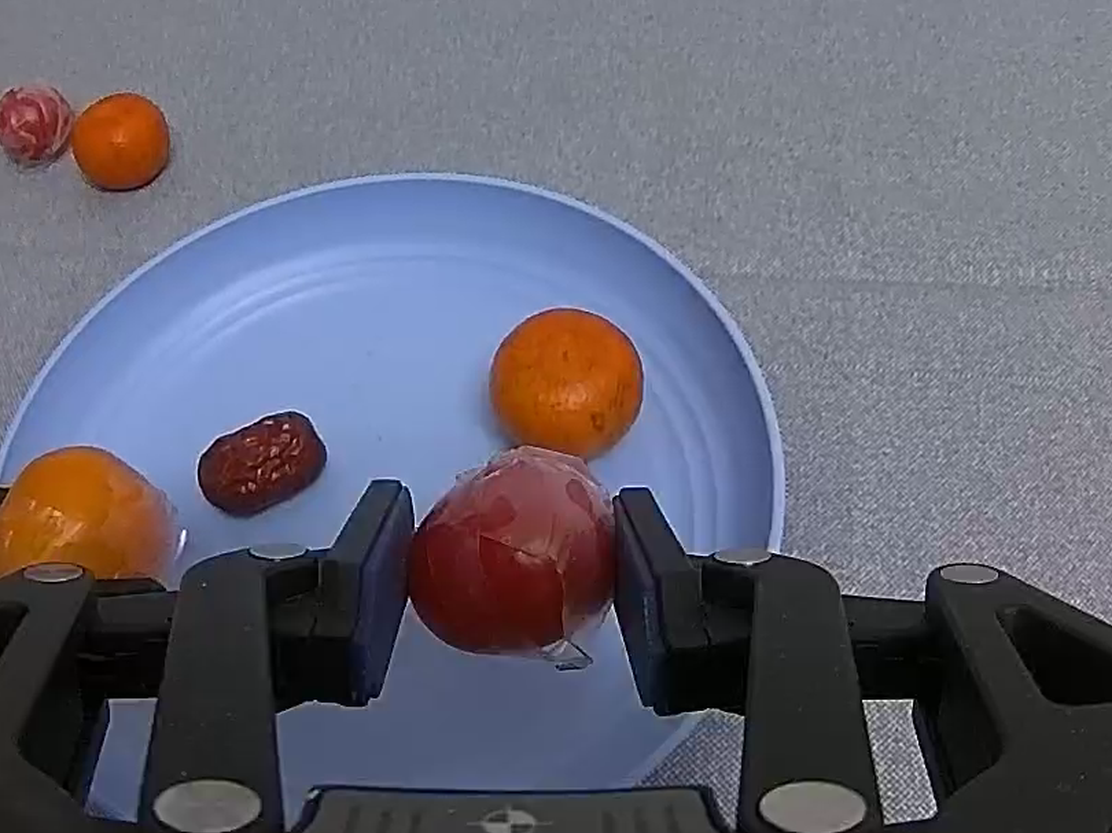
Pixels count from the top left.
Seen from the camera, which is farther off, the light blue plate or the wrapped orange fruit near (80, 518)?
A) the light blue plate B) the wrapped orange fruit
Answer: A
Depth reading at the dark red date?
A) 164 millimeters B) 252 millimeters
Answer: B
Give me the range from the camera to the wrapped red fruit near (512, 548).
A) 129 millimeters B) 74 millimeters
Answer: A
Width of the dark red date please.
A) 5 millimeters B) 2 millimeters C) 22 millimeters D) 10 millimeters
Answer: C
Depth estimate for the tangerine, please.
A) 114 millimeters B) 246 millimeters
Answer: B
